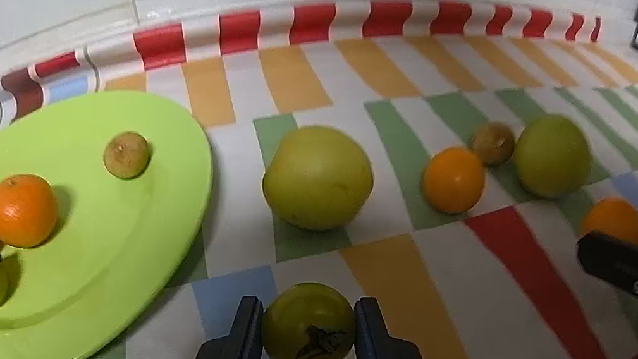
If the lime-green plate at pixel (x=121, y=237) were picked up and set down at the big yellow-green fruit at pixel (x=317, y=181), it would have traveled across the image to the right.
the on-screen vertical direction for getting the big yellow-green fruit at pixel (x=317, y=181) to the lime-green plate at pixel (x=121, y=237) is down
